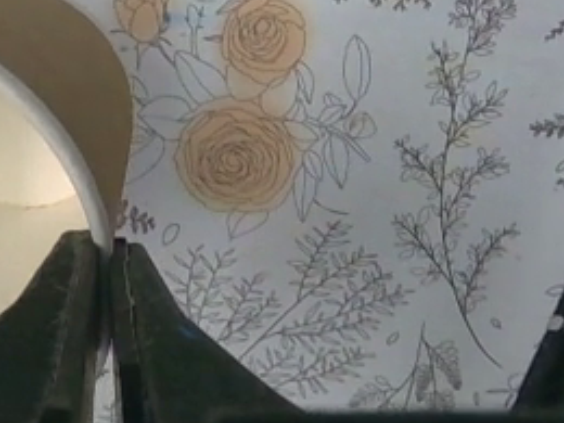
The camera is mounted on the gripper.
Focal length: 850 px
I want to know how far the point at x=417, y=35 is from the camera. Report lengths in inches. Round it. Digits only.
11
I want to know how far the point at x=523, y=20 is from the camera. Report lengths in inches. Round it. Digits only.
11
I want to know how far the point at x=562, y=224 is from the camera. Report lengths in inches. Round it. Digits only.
11
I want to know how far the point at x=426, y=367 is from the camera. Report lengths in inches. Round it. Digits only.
12
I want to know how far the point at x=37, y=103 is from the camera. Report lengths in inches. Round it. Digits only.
5
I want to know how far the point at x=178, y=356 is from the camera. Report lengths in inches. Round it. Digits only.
4
